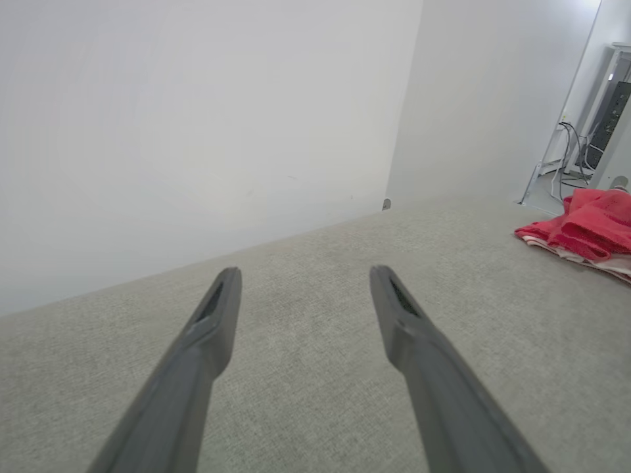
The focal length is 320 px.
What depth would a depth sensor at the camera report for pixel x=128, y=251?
It's 41.0cm away.

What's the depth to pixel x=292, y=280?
28.9cm or so.

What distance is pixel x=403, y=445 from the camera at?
Looks like 17.1cm.

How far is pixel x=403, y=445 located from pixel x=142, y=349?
approx 17.3cm

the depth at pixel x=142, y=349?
About 21.5cm.

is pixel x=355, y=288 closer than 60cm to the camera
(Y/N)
Y

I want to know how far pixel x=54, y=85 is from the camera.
It's about 29.5cm away.

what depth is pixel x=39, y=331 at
Approximately 22.7cm.

